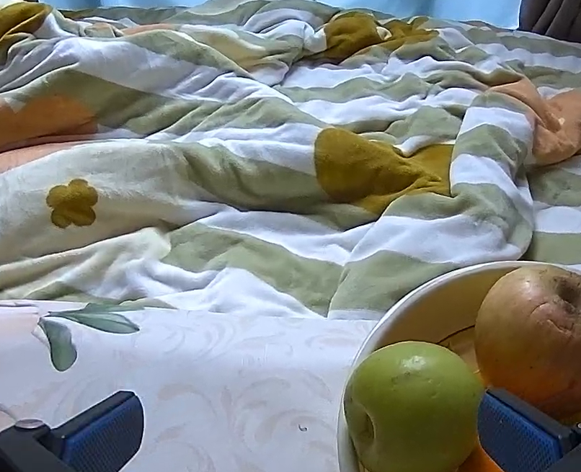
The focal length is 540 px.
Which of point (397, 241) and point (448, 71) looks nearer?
point (397, 241)

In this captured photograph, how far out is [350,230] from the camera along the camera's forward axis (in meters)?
0.588

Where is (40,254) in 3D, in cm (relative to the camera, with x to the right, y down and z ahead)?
(-28.8, 1.7, 57.3)

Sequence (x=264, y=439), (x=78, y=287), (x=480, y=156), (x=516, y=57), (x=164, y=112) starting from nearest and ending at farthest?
(x=264, y=439)
(x=78, y=287)
(x=480, y=156)
(x=164, y=112)
(x=516, y=57)

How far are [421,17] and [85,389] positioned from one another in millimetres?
1015

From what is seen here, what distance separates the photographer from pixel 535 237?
1.961 ft

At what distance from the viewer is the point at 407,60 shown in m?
0.902

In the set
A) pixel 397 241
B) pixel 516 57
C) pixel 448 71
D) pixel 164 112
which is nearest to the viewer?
pixel 397 241

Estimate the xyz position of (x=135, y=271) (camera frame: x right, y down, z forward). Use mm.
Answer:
(-164, 36, 554)

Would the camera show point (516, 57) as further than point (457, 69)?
Yes

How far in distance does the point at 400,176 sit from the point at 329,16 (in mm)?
579

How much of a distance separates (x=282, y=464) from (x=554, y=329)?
0.128 metres

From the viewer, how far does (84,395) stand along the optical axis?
246 millimetres

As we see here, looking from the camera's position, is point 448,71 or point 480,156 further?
point 448,71

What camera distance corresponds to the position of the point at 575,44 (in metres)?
1.066

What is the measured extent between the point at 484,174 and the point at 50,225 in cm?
49.7

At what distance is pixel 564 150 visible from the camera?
698 millimetres

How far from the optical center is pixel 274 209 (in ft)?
2.065

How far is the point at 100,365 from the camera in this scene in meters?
0.260

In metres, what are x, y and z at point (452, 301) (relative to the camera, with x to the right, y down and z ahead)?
(0.079, 0.032, 0.254)

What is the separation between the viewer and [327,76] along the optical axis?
88.8 centimetres

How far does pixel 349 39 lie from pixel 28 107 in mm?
573

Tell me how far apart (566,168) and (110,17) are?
96.8cm
